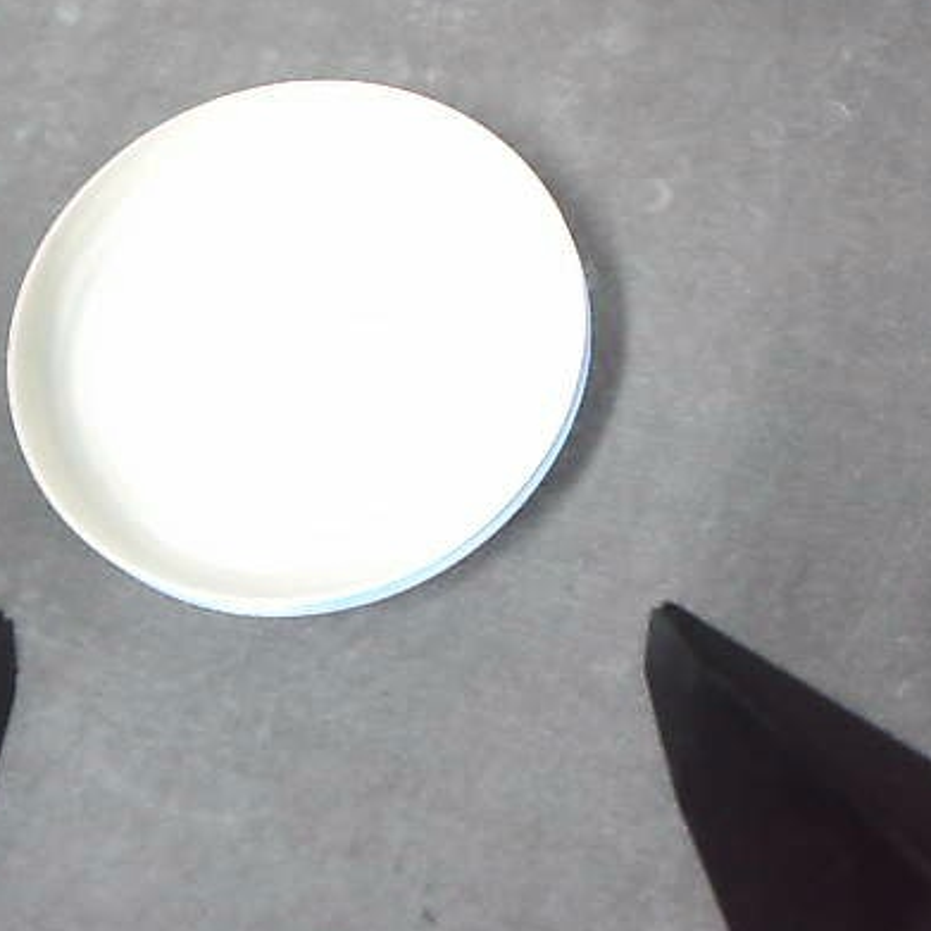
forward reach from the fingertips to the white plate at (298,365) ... 270 millimetres
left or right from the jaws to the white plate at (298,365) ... Left
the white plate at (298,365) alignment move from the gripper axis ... Left by 12 millimetres, down by 65 millimetres
